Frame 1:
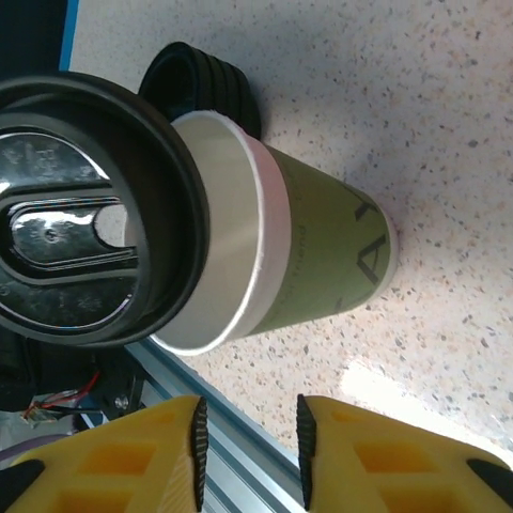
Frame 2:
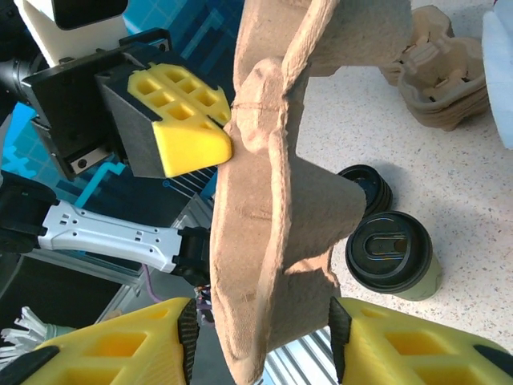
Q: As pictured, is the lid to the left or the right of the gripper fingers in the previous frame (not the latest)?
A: left
